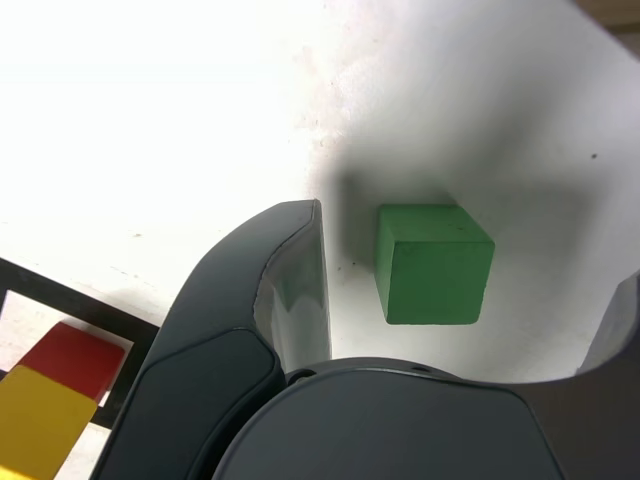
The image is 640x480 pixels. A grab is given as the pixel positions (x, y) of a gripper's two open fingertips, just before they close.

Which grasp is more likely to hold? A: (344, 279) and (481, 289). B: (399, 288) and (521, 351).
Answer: A

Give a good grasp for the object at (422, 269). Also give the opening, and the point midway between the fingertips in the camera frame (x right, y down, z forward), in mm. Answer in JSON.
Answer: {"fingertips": [[352, 286], [495, 217]], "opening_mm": 74, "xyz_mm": [50, 6, 186]}

